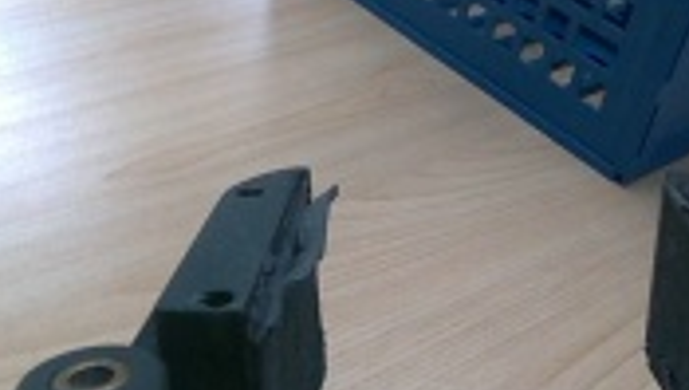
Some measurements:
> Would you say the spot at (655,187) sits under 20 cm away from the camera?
no
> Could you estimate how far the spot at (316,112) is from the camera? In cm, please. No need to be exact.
36 cm
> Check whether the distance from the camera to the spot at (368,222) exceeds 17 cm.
yes
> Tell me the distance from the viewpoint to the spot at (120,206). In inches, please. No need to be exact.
12 in
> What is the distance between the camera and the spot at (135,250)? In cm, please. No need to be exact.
29 cm
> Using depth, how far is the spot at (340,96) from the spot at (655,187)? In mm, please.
140 mm
